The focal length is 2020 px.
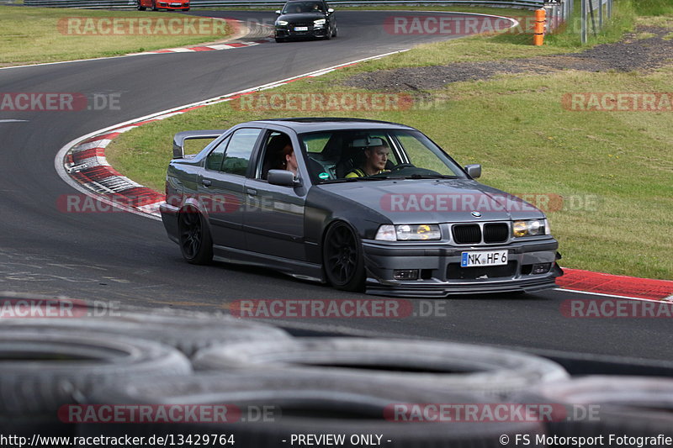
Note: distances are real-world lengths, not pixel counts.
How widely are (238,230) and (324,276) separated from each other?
77.9 inches

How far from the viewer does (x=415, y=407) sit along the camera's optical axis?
570 centimetres

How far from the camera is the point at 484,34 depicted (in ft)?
217

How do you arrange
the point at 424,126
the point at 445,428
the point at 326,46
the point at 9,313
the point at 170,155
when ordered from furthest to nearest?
1. the point at 326,46
2. the point at 424,126
3. the point at 170,155
4. the point at 9,313
5. the point at 445,428

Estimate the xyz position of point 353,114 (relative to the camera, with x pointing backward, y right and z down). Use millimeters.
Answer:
(-41594, 355, -2248)

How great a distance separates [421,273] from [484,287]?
552 mm

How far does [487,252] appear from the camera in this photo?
16.4 meters

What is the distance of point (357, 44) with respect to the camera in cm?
6334

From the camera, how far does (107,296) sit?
15672 mm

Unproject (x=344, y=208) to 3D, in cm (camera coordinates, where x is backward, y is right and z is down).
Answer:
(-1662, 7, -12)

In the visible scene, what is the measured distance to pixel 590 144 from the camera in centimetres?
3837

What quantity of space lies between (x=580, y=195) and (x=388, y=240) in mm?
14311

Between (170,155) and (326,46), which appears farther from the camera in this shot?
(326,46)

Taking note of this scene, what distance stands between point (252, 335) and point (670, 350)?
680 cm

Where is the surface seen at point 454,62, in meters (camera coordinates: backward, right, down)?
(-51.72, 3.02, -4.13)

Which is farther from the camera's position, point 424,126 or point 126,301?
point 424,126

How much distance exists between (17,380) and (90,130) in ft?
109

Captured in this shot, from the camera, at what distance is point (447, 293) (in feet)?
53.2

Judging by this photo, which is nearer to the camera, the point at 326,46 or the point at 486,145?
the point at 486,145

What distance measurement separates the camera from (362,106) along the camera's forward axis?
42.8 m

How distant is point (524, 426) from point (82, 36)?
7242cm

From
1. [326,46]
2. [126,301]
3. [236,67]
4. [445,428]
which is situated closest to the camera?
[445,428]

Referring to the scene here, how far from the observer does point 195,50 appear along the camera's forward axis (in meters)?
62.8
